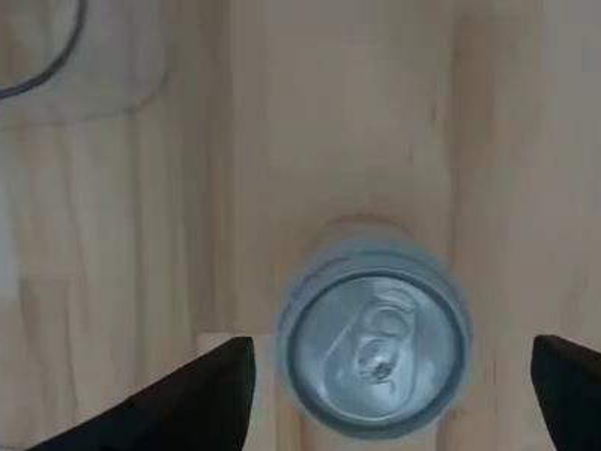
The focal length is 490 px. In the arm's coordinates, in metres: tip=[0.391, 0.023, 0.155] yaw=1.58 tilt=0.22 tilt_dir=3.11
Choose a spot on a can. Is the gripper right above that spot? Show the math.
Can: at (373, 340)
Going straight down, the gripper lands at: (378, 325)
Gap right in the image ≈ -0.001 m
Gap up in the image ≈ -0.004 m
Image right, in the arm's axes = (cos(yaw), sin(yaw)) = (cos(1.58), sin(1.58)) = (-0.009, 1.000)
Image up, in the arm's axes = (-sin(yaw), cos(yaw)) = (-1.000, -0.009)
Move = gap right × image right + gap up × image up = -0.001 × (-0.009, 1.000) + (-0.004) × (-1.000, -0.009) = (0.004, -0.001) m
New position = tip + move = (0.391, 0.023) + (0.004, -0.001) = (0.395, 0.022) m
Length of the move = √(0.004² + (-0.001)²) = 0.004 m
Lined up (within 0.02 m)? 0.004 < 0.02, so yes
